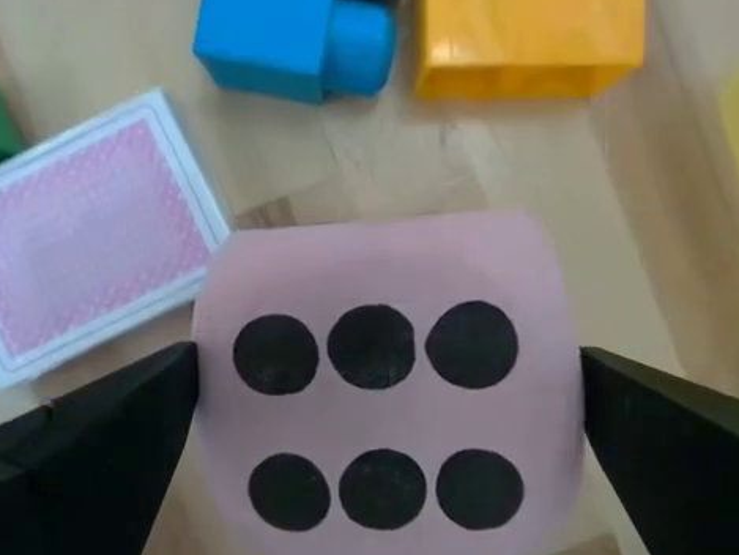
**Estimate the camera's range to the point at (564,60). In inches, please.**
Approximately 6.0 inches

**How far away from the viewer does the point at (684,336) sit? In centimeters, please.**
Approximately 18.9 centimeters

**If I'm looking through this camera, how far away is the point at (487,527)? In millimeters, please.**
Approximately 103 millimeters

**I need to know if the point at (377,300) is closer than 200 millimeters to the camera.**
Yes

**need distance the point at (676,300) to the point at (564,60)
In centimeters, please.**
Approximately 9.5 centimeters

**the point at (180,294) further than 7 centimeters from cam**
Yes

